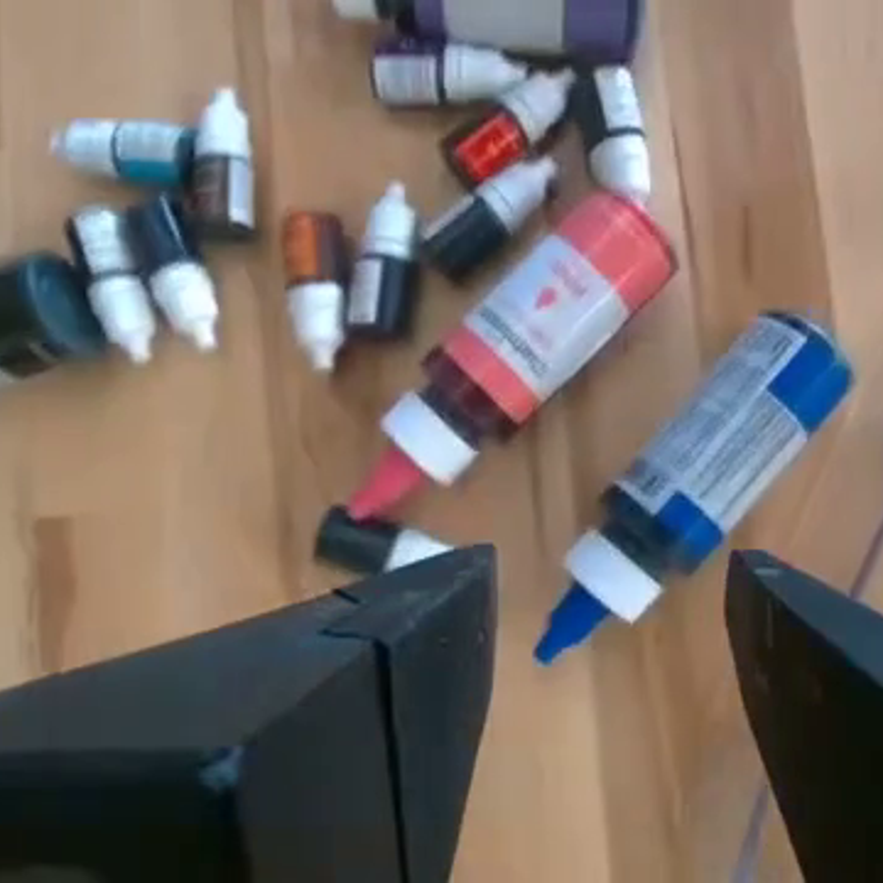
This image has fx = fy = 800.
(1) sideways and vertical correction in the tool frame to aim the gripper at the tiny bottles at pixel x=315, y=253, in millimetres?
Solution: Left by 82 millimetres, up by 25 millimetres
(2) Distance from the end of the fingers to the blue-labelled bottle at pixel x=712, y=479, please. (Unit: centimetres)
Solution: 11 centimetres
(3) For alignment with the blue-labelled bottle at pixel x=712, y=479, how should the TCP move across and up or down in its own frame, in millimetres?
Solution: Right by 34 millimetres, down by 29 millimetres
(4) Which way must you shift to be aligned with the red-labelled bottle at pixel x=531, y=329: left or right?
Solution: Left
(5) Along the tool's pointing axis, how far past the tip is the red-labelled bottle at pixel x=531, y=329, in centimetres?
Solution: 12 centimetres
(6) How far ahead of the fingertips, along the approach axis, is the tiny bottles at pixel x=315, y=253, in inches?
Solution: 6 inches
